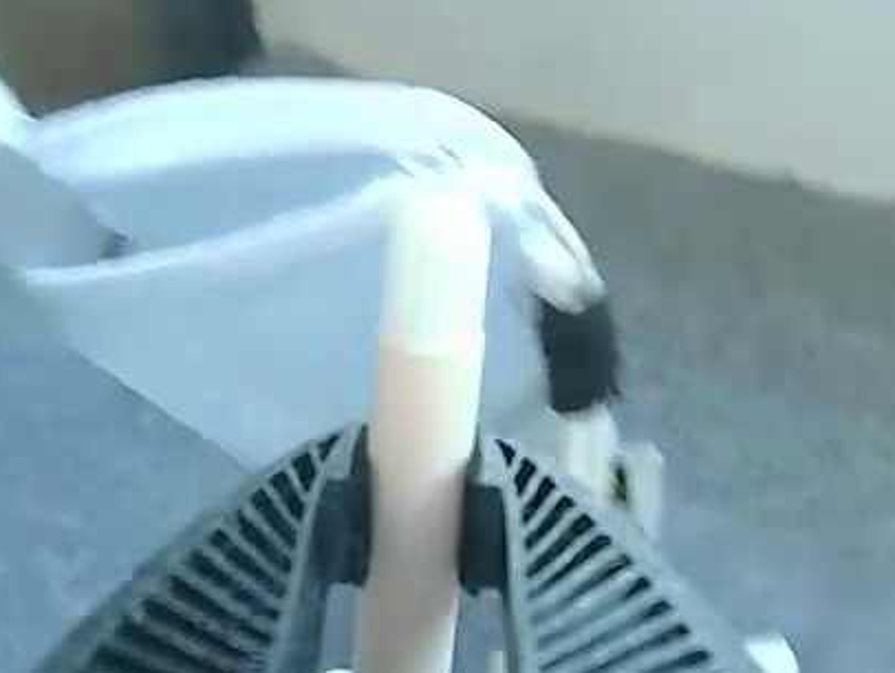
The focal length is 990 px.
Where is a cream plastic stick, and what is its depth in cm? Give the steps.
Location: (430, 307)
Opposite edges: (373, 488), (461, 498)
Size in the image = sqrt((461 - 373)^2 + (498 - 488)^2) = 89 px
True size ≈ 1.1 cm
Depth = focal length * true size / size in the image = 990 * 1.1 / 89 = 12.2 cm
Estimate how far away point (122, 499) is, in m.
0.407
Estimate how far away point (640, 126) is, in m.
0.601
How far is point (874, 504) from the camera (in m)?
0.355
